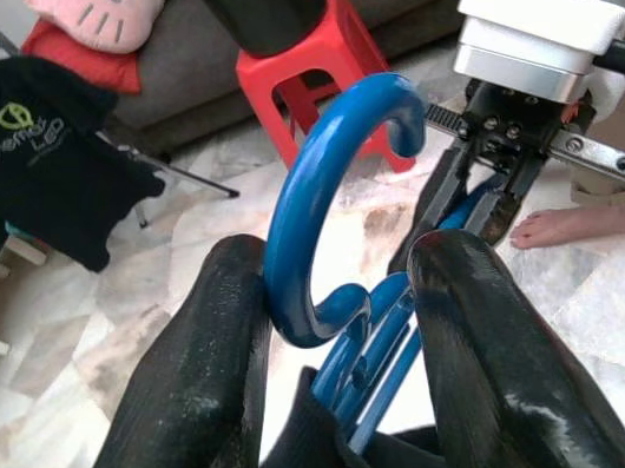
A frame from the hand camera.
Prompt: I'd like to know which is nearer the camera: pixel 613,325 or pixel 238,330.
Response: Pixel 238,330 is in front.

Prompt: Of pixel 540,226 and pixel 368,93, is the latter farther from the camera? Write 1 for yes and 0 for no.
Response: 0

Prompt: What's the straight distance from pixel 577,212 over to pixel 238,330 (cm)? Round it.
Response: 101 centimetres

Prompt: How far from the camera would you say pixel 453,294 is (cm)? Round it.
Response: Maybe 8 centimetres.

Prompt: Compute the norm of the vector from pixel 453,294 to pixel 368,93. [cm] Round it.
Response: It's about 4 centimetres.

